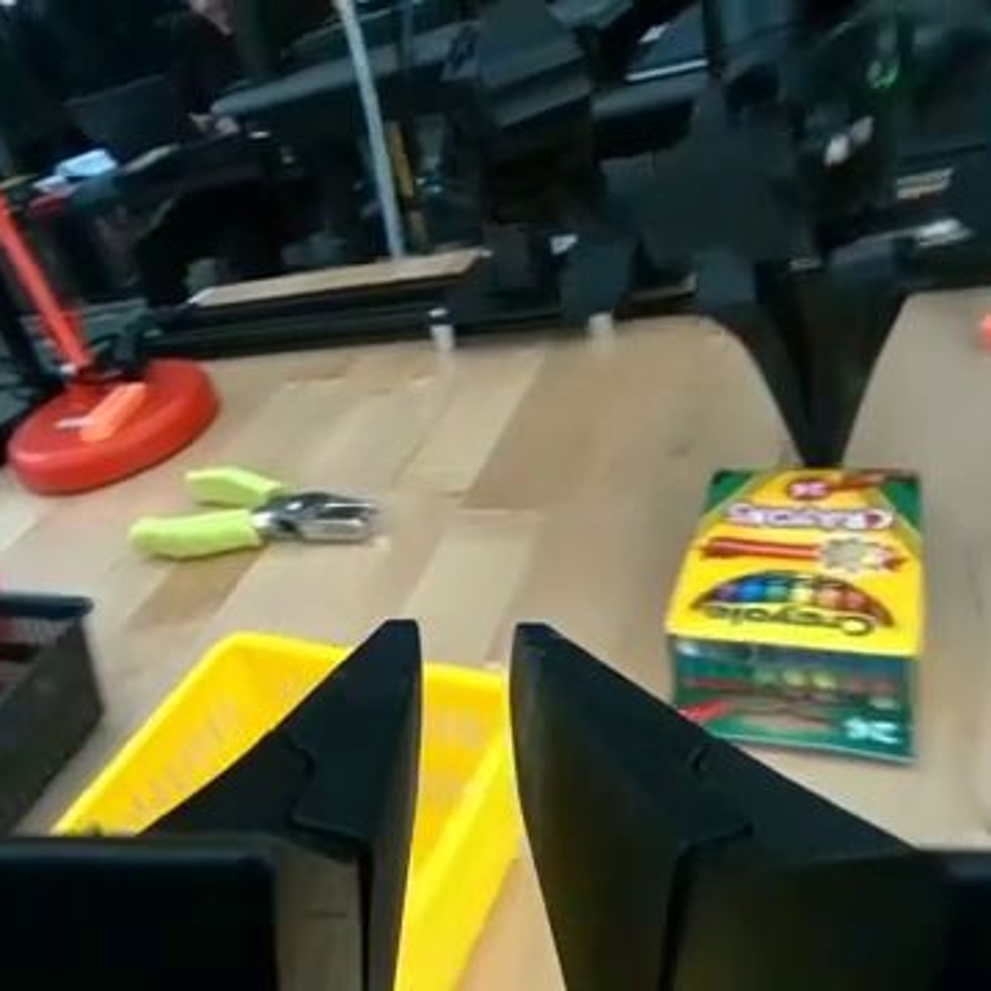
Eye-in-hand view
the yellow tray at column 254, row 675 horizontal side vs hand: Left
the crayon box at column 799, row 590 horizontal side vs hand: Right
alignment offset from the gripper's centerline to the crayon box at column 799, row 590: Right by 11.4 centimetres, then down by 5.8 centimetres
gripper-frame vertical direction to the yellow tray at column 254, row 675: Down
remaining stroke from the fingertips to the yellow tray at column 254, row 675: 16.7 centimetres
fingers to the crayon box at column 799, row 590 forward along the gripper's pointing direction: 14.2 centimetres
